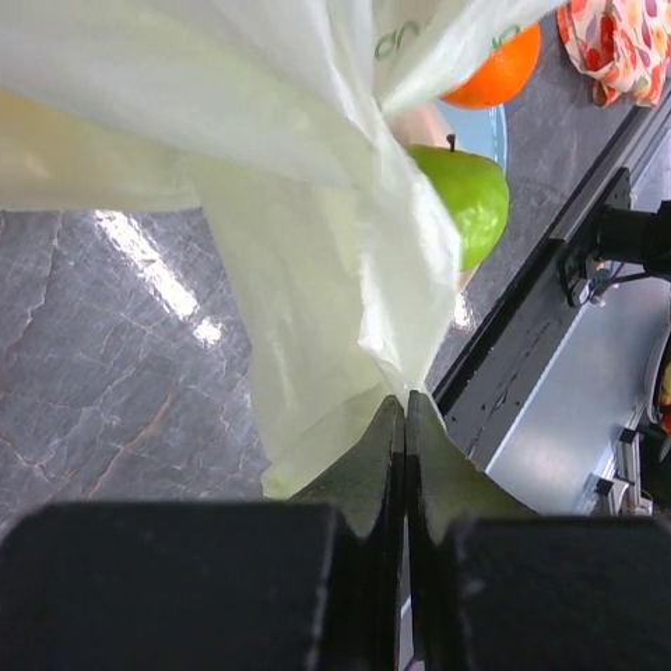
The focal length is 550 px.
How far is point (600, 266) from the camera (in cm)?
68.5
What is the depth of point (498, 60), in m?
0.30
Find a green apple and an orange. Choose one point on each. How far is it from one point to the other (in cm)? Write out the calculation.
Green apple: at (467, 181), depth ≈ 30.0 cm
Orange: at (505, 73), depth ≈ 31.4 cm
Offset across the image ≈ 7.0 cm
Depth offset = 31.4 − 30.0 = 1.4 cm
Total distance = √(offset across the image² + depth offset²) = √(7.0² + 1.4²) = 7.1 cm
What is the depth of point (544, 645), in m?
0.03
